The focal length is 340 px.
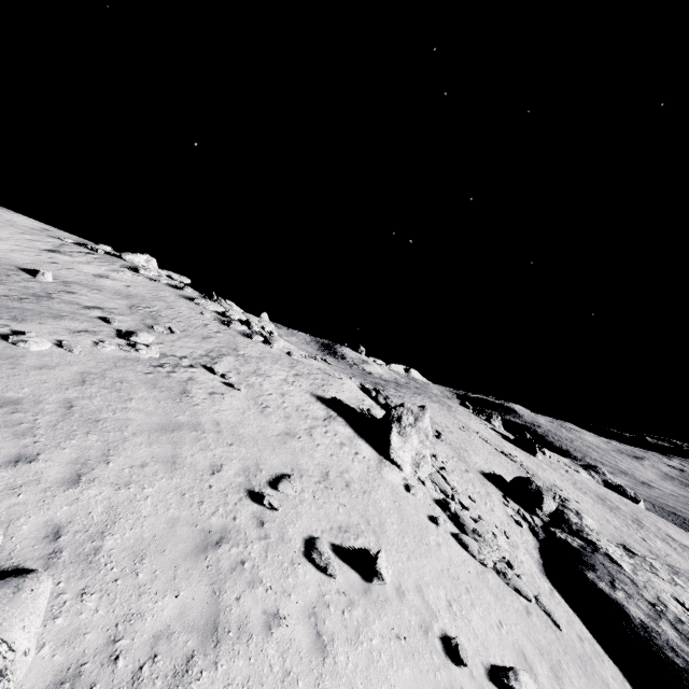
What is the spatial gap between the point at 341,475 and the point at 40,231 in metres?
25.1

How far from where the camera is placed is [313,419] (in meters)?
16.0

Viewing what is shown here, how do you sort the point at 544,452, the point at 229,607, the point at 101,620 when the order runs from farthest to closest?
the point at 544,452
the point at 229,607
the point at 101,620

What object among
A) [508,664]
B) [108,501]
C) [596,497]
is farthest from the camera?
[596,497]

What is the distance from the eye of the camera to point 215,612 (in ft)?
20.1

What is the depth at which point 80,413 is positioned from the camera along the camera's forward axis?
9.05m

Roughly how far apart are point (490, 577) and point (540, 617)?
2094mm

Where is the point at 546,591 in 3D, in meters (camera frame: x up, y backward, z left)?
(-10.67, -14.88, -8.72)

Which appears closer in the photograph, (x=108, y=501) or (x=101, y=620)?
(x=101, y=620)

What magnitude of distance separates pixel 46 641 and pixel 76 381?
24.3 feet

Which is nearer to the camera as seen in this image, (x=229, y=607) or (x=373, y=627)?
(x=229, y=607)

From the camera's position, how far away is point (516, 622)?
11.2 meters

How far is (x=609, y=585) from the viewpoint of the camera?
16500 mm

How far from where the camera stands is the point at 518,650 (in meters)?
9.90

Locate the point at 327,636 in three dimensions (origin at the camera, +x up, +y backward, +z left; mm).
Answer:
(-5830, -6871, 333)

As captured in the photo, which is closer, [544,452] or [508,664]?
[508,664]

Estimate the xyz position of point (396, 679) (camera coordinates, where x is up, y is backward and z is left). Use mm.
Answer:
(-6654, -6836, -1036)

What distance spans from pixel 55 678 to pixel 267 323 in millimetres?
22571

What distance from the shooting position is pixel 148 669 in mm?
4934

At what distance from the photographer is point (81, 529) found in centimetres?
629

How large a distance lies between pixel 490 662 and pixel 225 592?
7.23 metres

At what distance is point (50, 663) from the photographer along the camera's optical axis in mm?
4484

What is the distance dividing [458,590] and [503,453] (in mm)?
33062
